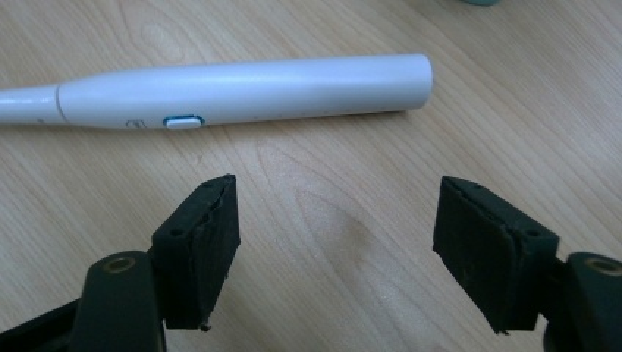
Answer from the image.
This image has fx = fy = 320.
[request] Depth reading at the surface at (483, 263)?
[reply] 7.6 cm.
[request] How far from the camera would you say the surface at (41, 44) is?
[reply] 13.8 cm.
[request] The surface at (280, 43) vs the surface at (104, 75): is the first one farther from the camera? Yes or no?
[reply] Yes.
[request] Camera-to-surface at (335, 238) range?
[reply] 13.8 cm.
